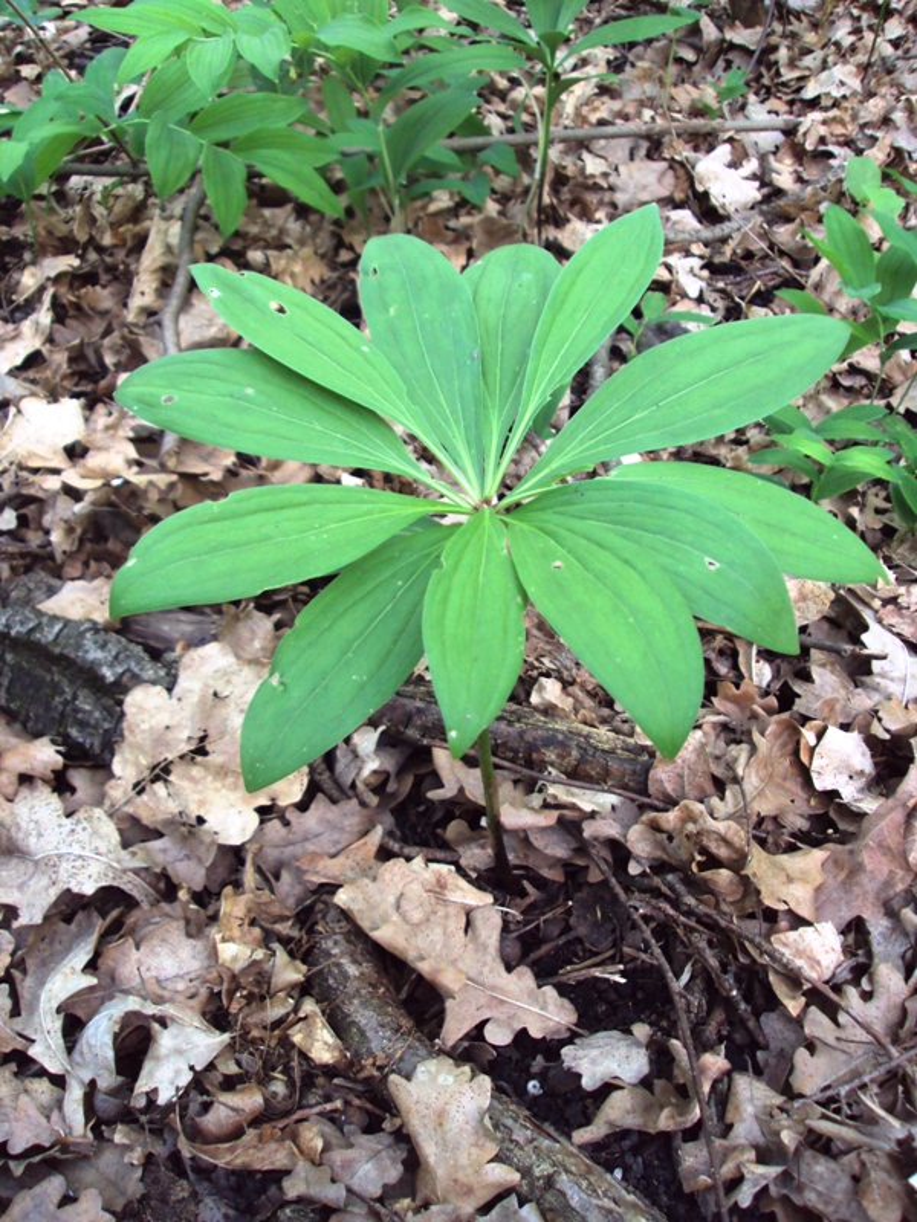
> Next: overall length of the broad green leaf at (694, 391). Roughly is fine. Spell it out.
Twelve centimetres.
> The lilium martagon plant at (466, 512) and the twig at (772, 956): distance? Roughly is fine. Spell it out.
Twenty centimetres.
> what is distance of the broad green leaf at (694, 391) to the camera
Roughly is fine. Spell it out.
Thirty-two centimetres.
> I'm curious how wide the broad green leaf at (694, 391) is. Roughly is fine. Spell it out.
Three centimetres.
